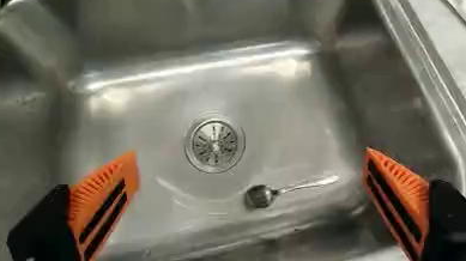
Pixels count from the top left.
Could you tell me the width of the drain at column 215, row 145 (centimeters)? 10.8
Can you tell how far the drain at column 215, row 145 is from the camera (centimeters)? 53.2
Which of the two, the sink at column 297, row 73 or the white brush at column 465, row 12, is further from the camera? sink
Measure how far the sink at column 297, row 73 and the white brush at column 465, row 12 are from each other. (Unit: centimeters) 29.0
